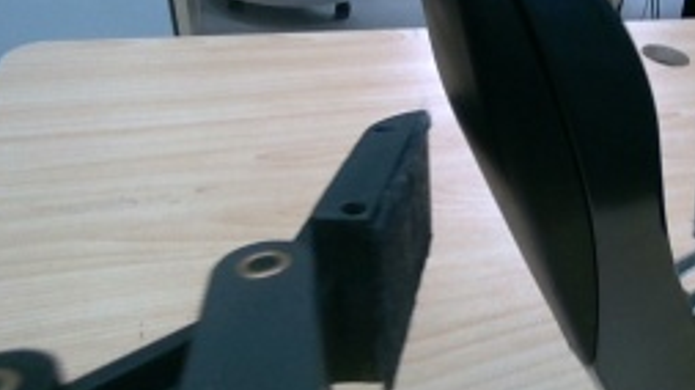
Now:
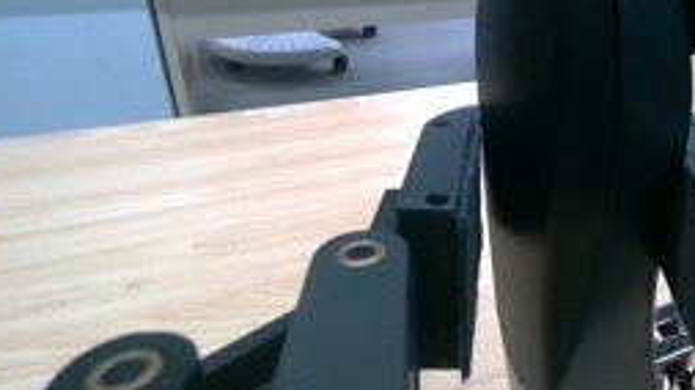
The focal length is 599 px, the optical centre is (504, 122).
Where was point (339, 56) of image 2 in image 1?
[342, 2]
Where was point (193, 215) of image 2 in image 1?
[251, 128]
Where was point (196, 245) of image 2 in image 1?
[258, 157]
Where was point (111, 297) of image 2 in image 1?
[180, 199]
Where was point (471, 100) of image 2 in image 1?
hidden
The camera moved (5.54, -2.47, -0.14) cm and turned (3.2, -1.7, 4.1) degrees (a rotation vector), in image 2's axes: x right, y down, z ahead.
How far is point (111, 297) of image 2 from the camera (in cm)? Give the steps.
Same point in image 1: (180, 199)
Lens distortion: small
With the camera's turn undone = (180, 199) rotated by (-3.2, 1.7, -4.1) degrees = (207, 254)
Shift in x = 207 - 111 = 96 px
Pixels from centre = 207 - 504 = -297 px
Depth = (focal length * move right - pixels from centre * move ahead) / shift = (599 * 5.54 - (-297) * (-0.14)) / 96 = (3318.46 - 41.58) / 96 = 3276.88 / 96 = 34.1 cm
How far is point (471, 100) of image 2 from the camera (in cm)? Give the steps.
Same point in image 1: hidden, so can't triangulate
Depth: about 57.8 cm
